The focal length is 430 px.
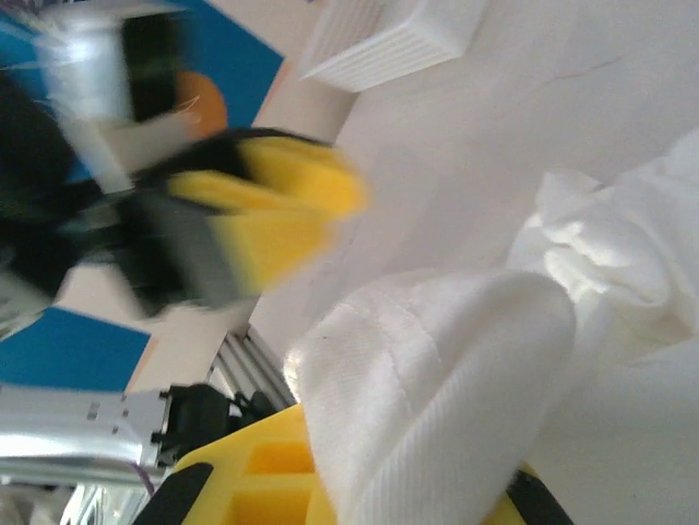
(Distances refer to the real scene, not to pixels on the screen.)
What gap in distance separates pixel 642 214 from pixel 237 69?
647 mm

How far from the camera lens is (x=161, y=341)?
0.743 m

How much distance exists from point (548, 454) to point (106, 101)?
1.045 feet

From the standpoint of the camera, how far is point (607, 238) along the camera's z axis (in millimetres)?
261

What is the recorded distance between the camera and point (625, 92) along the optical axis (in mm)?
339

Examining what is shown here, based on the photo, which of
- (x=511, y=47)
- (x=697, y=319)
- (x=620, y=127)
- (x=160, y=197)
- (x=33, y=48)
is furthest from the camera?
(x=33, y=48)

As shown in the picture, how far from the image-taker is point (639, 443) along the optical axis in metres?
0.244

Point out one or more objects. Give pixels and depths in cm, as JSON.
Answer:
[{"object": "t-shirt", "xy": [437, 372], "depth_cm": 6.2}, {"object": "basket", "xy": [382, 44], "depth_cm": 52.9}]

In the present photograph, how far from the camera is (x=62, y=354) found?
649 mm

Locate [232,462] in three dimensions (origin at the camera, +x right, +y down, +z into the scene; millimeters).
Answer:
(-17, 30, 64)

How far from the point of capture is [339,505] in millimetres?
54

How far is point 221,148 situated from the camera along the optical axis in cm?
21.1

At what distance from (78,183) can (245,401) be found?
0.427 metres

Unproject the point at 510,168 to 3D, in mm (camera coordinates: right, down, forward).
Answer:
(154, -88, 404)

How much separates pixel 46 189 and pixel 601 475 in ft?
1.147

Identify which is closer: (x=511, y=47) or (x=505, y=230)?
(x=505, y=230)

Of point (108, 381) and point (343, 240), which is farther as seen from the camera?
point (108, 381)

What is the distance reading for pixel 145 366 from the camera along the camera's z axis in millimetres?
737
